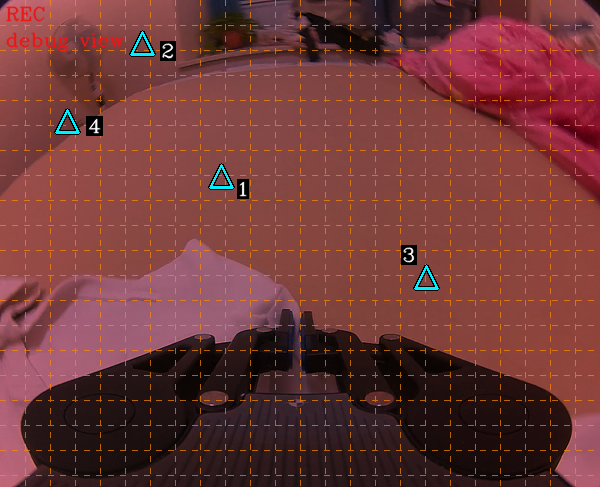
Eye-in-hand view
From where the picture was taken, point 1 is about 0.33 m away.
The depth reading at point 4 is 1.39 m.
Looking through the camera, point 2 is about 1.34 m away.
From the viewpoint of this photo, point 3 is 0.21 m away.
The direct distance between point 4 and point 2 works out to 0.77 m.
